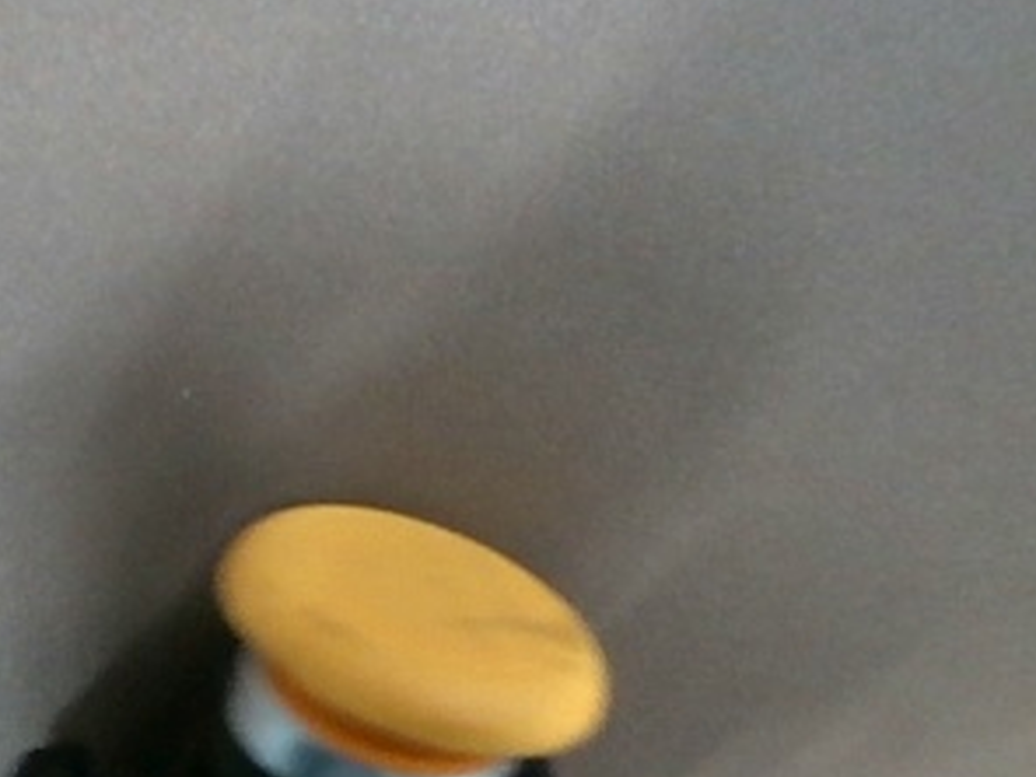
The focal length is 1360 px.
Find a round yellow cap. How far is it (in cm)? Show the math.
Location: (421, 649)
Edge pixels: (224, 553), (587, 734)
Size in the image = √((587 - 224)² + (734 - 553)²) = 406 px
Physical size ≈ 3.9 cm
Distance from the camera = focal length · physical size / size in the image = 1360 · 3.9 / 406 = 13.1 cm
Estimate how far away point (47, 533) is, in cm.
15.1
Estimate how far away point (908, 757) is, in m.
0.156
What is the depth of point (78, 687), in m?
0.155
